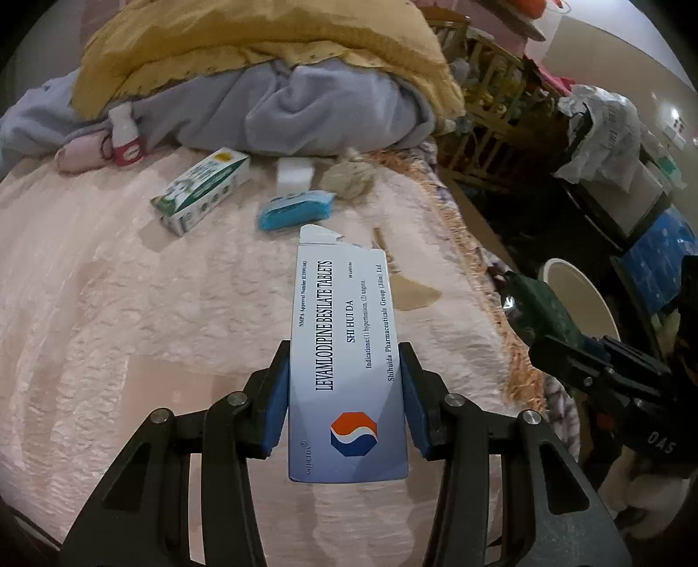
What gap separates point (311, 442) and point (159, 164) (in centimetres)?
38.2

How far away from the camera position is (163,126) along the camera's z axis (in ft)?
0.896

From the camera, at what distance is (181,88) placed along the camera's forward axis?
0.773 feet

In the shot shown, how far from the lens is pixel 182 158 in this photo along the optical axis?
0.297 metres

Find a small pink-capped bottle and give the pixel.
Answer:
(124, 138)

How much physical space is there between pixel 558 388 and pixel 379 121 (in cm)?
36.8

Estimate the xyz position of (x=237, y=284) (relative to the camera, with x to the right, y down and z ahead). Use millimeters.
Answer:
(-94, -1, 223)

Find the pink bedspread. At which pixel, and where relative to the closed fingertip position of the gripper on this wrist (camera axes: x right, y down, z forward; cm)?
(131,327), offset (-18.0, 0.1, 4.2)

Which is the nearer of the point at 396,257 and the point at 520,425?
the point at 520,425

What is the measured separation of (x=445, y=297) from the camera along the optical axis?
0.790 ft

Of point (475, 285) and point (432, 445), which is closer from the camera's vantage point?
point (432, 445)

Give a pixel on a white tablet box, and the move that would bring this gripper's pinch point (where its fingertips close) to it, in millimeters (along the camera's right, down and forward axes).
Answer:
[345, 349], offset (0, -9, -24)

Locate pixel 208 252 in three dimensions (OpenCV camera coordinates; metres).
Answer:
(-0.133, -0.032, 0.237)

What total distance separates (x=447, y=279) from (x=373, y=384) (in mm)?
187

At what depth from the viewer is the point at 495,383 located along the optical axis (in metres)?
0.193

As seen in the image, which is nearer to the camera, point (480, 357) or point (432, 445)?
point (432, 445)

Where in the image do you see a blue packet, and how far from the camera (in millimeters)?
(297, 210), 250 millimeters

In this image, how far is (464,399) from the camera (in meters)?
0.076

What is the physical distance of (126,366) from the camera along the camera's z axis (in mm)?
151

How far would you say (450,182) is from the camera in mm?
412

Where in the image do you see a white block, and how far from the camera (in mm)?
[295, 175], 276 mm

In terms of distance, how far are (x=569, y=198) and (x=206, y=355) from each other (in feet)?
4.359

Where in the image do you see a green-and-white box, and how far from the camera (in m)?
[201,190], 0.237 m
